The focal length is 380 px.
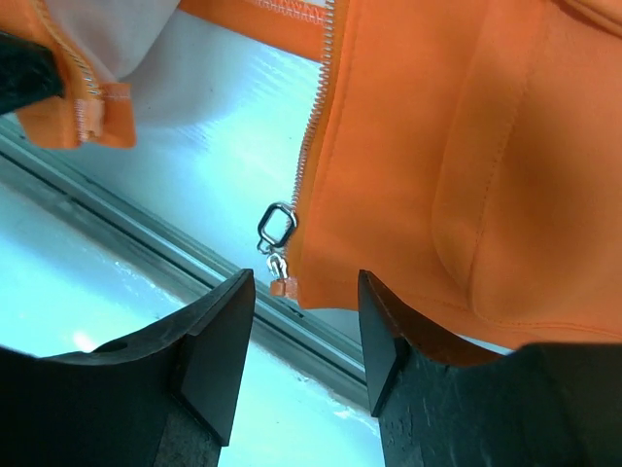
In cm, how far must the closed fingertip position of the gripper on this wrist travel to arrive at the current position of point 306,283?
5.0

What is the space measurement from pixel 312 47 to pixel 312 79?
0.01 metres

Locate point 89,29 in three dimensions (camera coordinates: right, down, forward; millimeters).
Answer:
(-74, -65, 122)

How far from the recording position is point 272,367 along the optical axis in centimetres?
22.7

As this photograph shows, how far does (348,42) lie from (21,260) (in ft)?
0.77

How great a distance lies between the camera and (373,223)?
0.18 metres

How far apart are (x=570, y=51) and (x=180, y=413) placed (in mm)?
147

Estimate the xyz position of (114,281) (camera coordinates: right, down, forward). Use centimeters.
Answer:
(-12.3, 3.0, 22.6)

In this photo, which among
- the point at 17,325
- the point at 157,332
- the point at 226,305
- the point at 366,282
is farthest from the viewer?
the point at 17,325

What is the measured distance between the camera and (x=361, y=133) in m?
0.16

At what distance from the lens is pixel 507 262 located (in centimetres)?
15.4

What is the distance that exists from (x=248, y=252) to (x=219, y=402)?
0.11 m

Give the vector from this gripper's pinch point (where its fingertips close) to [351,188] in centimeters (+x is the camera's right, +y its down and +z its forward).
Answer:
(2.0, -3.9, 2.6)

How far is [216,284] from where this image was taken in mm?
218

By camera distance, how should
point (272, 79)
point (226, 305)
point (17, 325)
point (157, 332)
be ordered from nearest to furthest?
point (157, 332) < point (226, 305) < point (272, 79) < point (17, 325)

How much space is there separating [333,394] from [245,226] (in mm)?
114

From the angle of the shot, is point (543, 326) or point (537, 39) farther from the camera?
point (543, 326)

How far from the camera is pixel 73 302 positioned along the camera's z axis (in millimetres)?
240

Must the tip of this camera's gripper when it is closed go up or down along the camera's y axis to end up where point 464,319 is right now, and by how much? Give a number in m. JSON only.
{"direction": "down", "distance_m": 0.025}

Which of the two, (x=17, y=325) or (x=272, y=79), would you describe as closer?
(x=272, y=79)

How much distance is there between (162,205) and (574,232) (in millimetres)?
191

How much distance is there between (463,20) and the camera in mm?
130

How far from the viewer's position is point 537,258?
0.489 ft

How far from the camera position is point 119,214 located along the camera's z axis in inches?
8.38

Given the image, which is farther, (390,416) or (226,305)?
(226,305)

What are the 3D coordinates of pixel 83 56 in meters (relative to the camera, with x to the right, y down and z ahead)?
(-0.072, -0.053, 0.115)

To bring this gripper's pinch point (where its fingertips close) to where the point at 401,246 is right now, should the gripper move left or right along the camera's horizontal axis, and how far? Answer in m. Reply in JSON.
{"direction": "right", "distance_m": 0.045}
